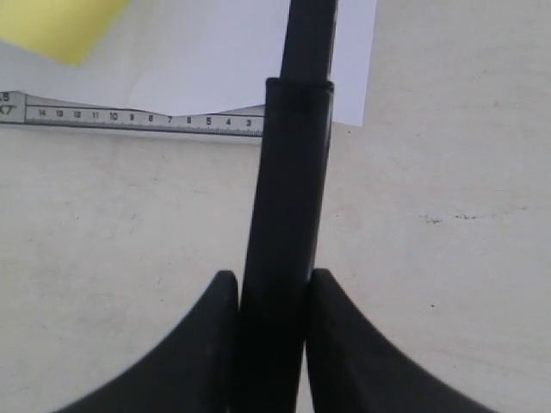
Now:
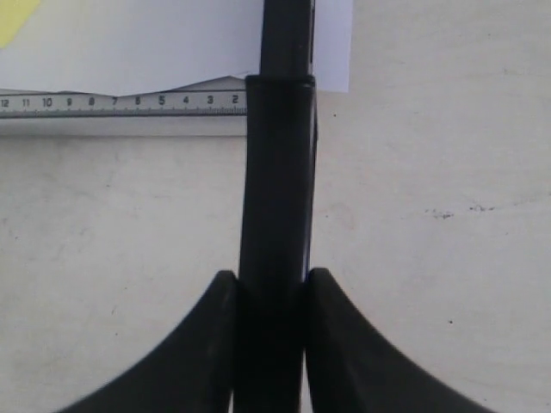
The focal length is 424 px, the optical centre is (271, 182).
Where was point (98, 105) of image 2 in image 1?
[156, 121]
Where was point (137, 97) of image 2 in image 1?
[188, 117]
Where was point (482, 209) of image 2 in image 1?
[466, 217]
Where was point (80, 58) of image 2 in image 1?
[141, 80]
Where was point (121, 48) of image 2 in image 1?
[176, 75]
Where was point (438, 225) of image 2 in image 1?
[429, 229]
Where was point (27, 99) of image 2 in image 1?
[97, 112]
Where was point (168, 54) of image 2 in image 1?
[214, 83]
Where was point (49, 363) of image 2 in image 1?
[105, 320]
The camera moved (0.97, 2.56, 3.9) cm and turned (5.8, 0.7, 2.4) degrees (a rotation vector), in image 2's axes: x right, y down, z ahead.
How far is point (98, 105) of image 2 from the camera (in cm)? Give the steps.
Match in image 1: (156, 121)
Lens distortion: small
Corrected for the turn = (156, 121) rotated by (-5.8, -0.7, -2.4) degrees = (150, 169)
Disparity in y = 169 − 105 = 64 px
Pixels from centre = 169 − 182 = -13 px
Depth = (focal length × move down − pixels from centre × move ahead) / disparity = (424 × 2.56 − (-13) × 3.9) / 64 = (1085.44 − (-50.7)) / 64 = 1136.14 / 64 = 17.8 cm
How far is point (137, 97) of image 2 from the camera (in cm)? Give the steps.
Match in image 1: (188, 117)
Lens distortion: small
Corrected for the turn = (188, 117) rotated by (-5.8, -0.7, -2.4) degrees = (182, 164)
Disparity in y = 164 − 97 = 67 px
Pixels from centre = 164 − 182 = -18 px
Depth = (focal length × move down − pixels from centre × move ahead) / disparity = (424 × 2.56 − (-18) × 3.9) / 67 = (1085.44 − (-70.2)) / 67 = 1155.64 / 67 = 17.2 cm
